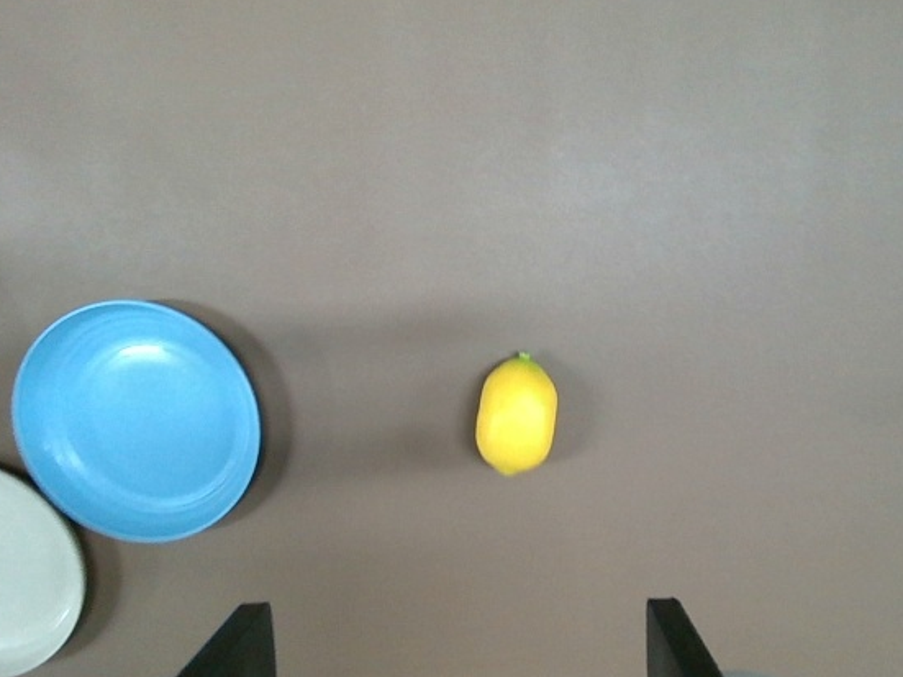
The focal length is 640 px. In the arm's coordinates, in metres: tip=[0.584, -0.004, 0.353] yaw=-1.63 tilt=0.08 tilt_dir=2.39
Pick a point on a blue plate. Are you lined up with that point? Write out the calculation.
Blue plate: pixel (138, 422)
Spot straight below the gripper: (505, 389)
Offset right in the picture ≈ -0.299 m
Offset up in the picture ≈ -0.033 m
Picture right, in the arm's axes = (cos(yaw), sin(yaw)) = (cos(-1.63), sin(-1.63)) = (-0.059, -0.998)
Picture up, in the arm's axes = (-sin(yaw), cos(yaw)) = (0.998, -0.059)
Move = offset right × picture right + offset up × picture up = -0.299 × (-0.059, -0.998) + (-0.033) × (0.998, -0.059) = (-0.015, 0.300) m
Goal = tip + move = (0.584, -0.004) + (-0.015, 0.300) = (0.569, 0.296) m
Distance to move = √((-0.015)² + 0.300²) = 0.300 m
Lined up (within 0.02 m)? 0.300 ≥ 0.02, so no
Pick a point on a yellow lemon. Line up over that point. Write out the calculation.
Yellow lemon: pixel (517, 415)
Spot straight below the gripper: (505, 389)
Offset right in the picture ≈ 0.009 m
Offset up in the picture ≈ -0.017 m
Picture right, in the arm's axes = (cos(yaw), sin(yaw)) = (cos(-1.63), sin(-1.63)) = (-0.059, -0.998)
Picture up, in the arm's axes = (-sin(yaw), cos(yaw)) = (0.998, -0.059)
Move = offset right × picture right + offset up × picture up = 0.009 × (-0.059, -0.998) + (-0.017) × (0.998, -0.059) = (-0.017, -0.008) m
Goal = tip + move = (0.584, -0.004) + (-0.017, -0.008) = (0.567, -0.012) m
Distance to move = √((-0.017)² + (-0.008)²) = 0.019 m
Lined up before the move (within 0.02 m)? 0.019 < 0.02, so yes
